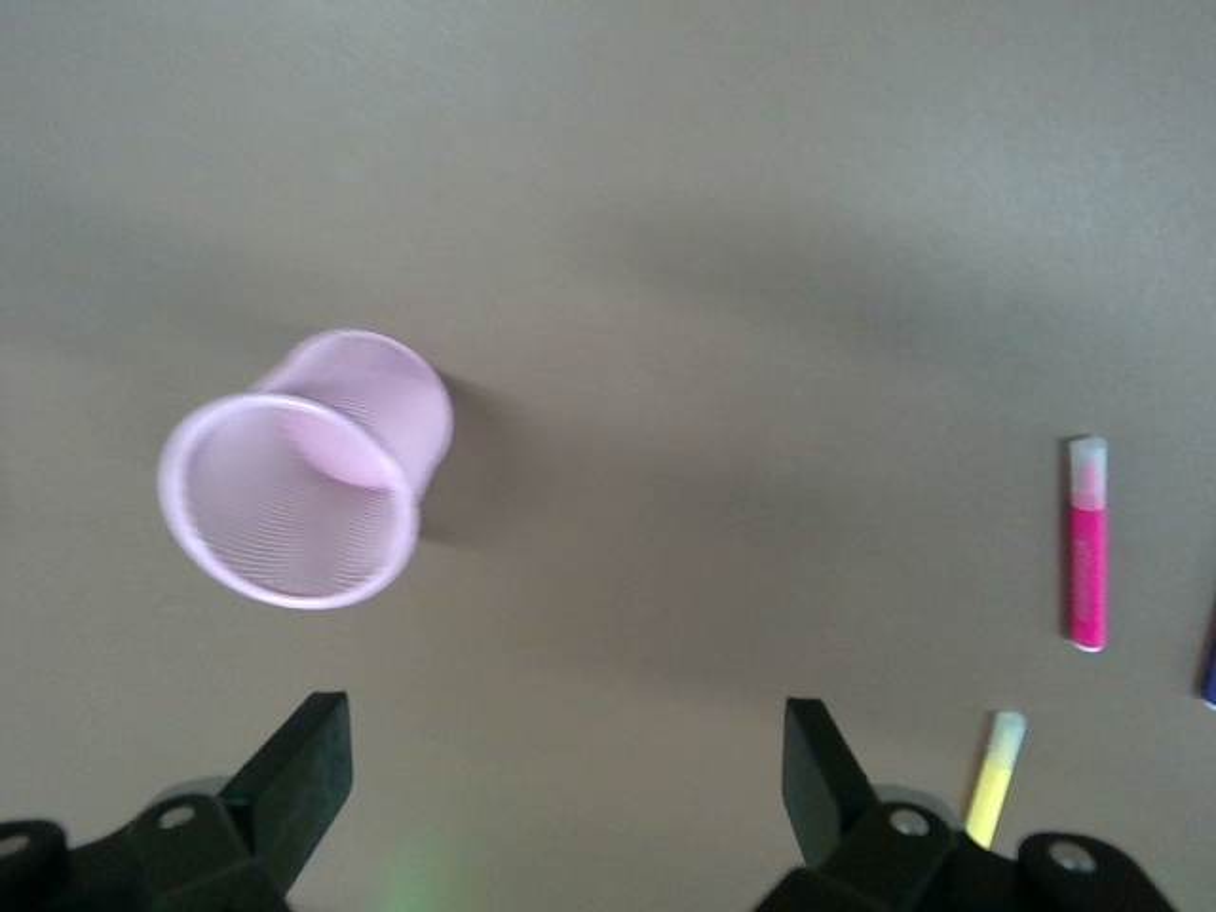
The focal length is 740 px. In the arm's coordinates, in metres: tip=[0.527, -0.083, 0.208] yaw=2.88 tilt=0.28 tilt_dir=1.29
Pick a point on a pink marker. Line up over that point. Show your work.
Pink marker: at (1087, 455)
Going straight down, the gripper lands at: (593, 435)
Offset right in the image ≈ 0.246 m
Offset up in the image ≈ -0.015 m
Image right, in the arm's axes = (cos(yaw), sin(yaw)) = (cos(2.88), sin(2.88)) = (-0.966, 0.259)
Image up, in the arm's axes = (-sin(yaw), cos(yaw)) = (-0.259, -0.966)
Move = offset right * image right + offset up * image up = 0.246 * (-0.966, 0.259) + (-0.015) * (-0.259, -0.966) = (-0.234, 0.078) m
Target = tip + move = (0.527, -0.083) + (-0.234, 0.078) = (0.293, -0.005) m
Distance to move = sqrt((-0.234)^2 + 0.078^2) = 0.247 m
Already lined up (within 0.02 m)? 0.247 >= 0.02, so no
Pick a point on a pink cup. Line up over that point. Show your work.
Pink cup: at (297, 475)
Going straight down, the gripper lands at: (593, 435)
Offset right in the image ≈ -0.139 m
Offset up in the image ≈ -0.010 m
Image right, in the arm's axes = (cos(yaw), sin(yaw)) = (cos(2.88), sin(2.88)) = (-0.966, 0.259)
Image up, in the arm's axes = (-sin(yaw), cos(yaw)) = (-0.259, -0.966)
Move = offset right * image right + offset up * image up = -0.139 * (-0.966, 0.259) + (-0.010) * (-0.259, -0.966) = (0.137, -0.026) m
Target = tip + move = (0.527, -0.083) + (0.137, -0.026) = (0.664, -0.109) m
Distance to move = sqrt(0.137^2 + (-0.026)^2) = 0.139 m
Already lined up (within 0.02 m)? 0.139 >= 0.02, so no
